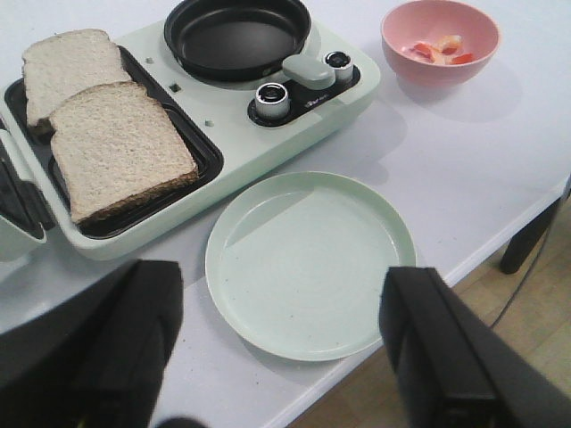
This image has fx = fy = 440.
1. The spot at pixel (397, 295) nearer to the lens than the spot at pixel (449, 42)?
yes
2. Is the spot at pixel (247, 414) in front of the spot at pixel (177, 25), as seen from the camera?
yes
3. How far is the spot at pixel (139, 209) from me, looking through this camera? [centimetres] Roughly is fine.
I'd say 37 cm.
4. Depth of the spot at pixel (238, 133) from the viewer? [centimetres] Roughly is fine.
The depth is 42 cm.
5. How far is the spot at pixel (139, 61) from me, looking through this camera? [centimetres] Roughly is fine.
Estimated at 49 cm.
